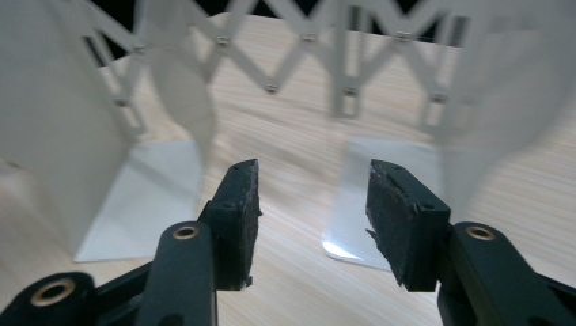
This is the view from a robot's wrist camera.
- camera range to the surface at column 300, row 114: 13 inches
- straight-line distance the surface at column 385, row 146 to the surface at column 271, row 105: 6 inches
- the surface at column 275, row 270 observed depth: 8 inches
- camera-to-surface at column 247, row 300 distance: 8 inches
